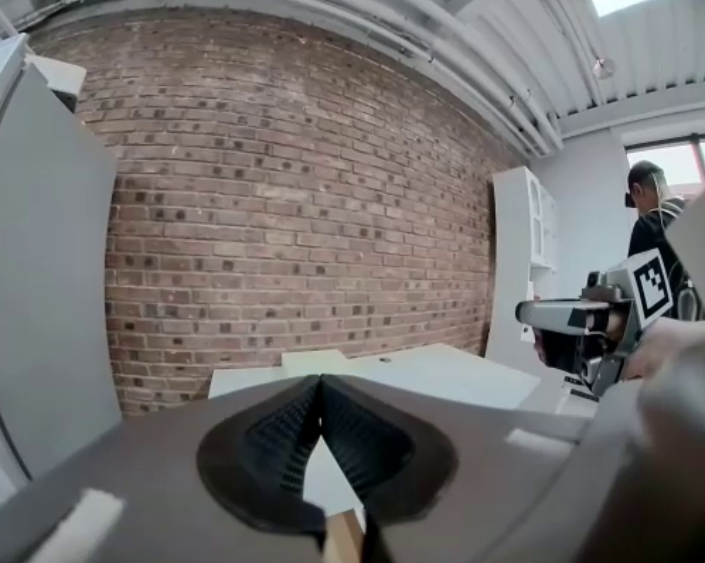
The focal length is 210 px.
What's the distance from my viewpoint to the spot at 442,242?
121.7 cm.
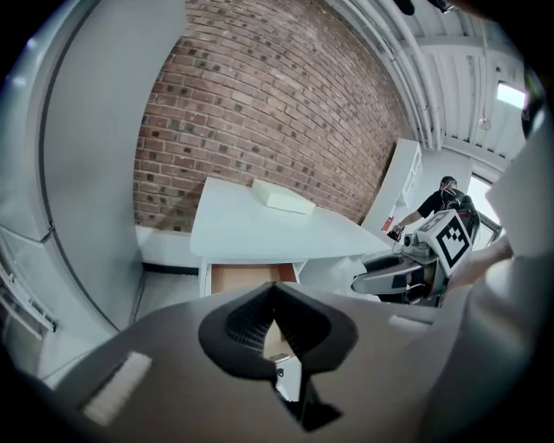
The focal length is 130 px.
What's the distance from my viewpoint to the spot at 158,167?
52.4 cm.
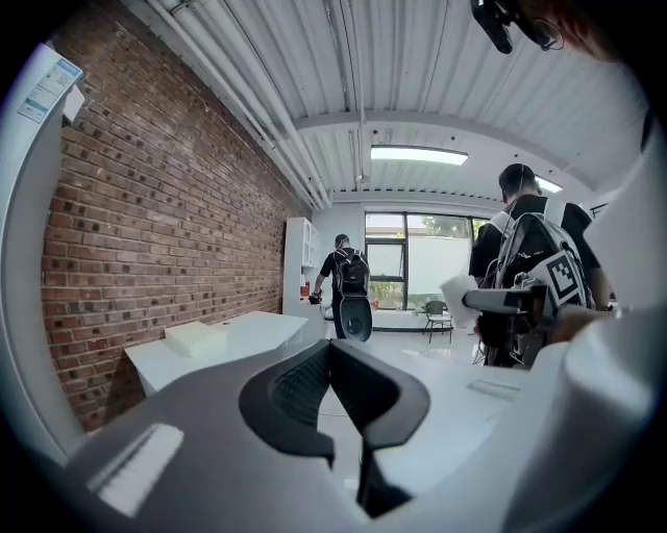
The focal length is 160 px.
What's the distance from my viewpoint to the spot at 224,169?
103.2 cm.
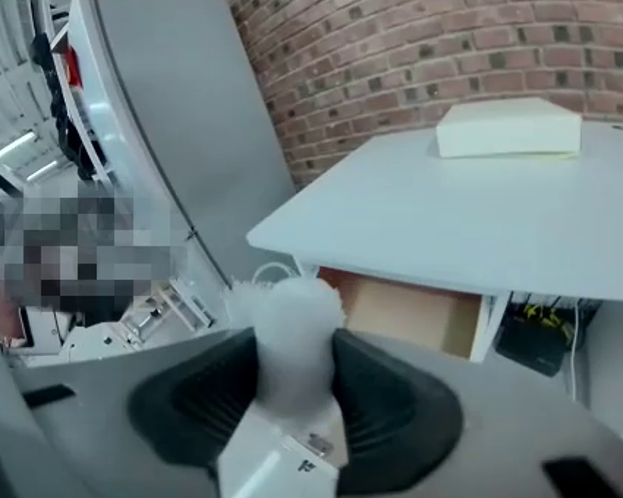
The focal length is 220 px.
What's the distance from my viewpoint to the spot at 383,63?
51.2 cm.
